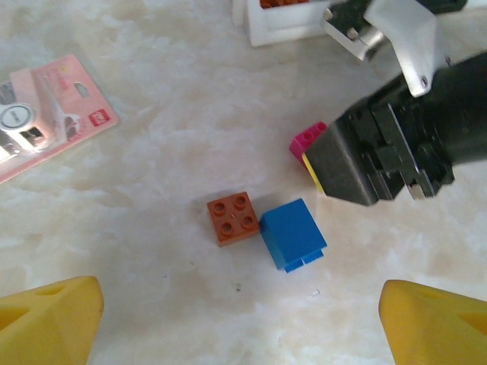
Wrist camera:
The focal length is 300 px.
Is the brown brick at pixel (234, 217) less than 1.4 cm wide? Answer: No.
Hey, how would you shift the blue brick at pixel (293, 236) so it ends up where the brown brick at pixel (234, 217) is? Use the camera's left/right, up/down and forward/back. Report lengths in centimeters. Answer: Left: 4.0 cm, up: 1.1 cm and forward: 1.5 cm.
